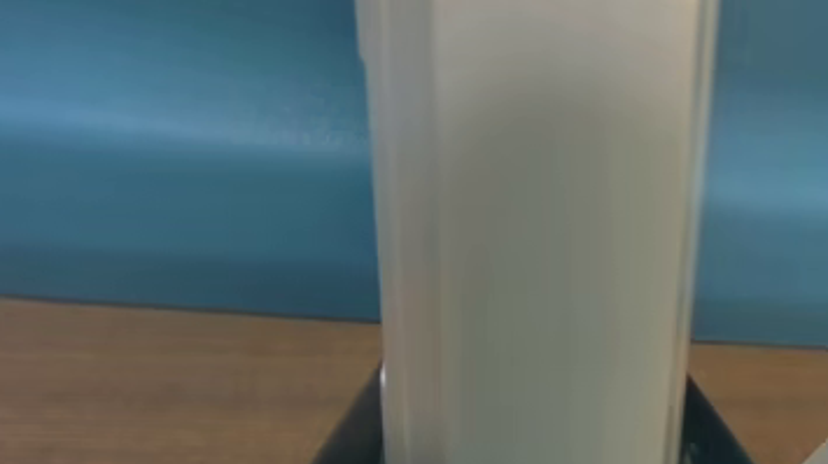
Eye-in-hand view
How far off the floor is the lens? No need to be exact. 27 cm
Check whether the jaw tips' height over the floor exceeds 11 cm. yes
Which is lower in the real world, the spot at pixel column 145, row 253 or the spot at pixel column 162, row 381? the spot at pixel column 162, row 381
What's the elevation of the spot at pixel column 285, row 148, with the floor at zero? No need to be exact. 23 cm
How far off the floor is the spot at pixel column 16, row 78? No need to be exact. 24 cm
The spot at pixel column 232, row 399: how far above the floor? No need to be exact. 0 cm
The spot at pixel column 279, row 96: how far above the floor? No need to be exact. 24 cm
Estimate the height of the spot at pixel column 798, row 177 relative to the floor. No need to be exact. 23 cm
